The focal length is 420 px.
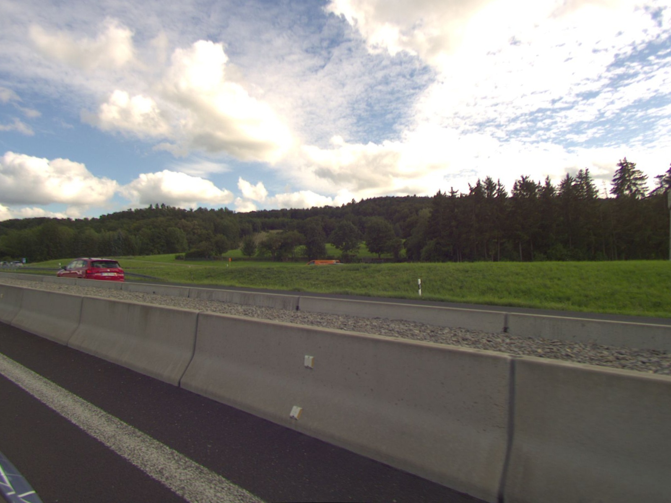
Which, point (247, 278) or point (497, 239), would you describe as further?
point (497, 239)

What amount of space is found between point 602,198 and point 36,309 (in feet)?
283

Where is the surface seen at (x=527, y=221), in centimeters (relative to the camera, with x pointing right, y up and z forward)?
(3322, 505, 7334)

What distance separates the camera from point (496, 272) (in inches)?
984

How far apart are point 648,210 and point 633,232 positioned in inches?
172

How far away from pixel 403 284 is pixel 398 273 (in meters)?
3.00

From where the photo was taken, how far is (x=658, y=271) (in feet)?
67.9

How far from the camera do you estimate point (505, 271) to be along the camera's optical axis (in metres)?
25.0

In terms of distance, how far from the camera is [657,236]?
71.6 metres

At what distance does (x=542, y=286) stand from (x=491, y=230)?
56.2 meters

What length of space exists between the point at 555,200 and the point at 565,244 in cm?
827

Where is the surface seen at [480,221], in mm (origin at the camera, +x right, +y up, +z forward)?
(26593, 5358, 77805)

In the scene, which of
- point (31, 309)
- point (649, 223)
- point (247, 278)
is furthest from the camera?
point (649, 223)

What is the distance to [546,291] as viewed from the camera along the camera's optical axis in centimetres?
2039

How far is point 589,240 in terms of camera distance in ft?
233

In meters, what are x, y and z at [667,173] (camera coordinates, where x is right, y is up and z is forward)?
(57.97, 13.20, 74.71)

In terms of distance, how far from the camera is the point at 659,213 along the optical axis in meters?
75.5

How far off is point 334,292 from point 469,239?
177ft

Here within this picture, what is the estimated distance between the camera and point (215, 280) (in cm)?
3728

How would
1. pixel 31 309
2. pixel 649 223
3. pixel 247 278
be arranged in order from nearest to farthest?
pixel 31 309 < pixel 247 278 < pixel 649 223

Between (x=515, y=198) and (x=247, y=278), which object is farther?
(x=515, y=198)

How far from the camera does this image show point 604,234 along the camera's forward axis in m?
71.4
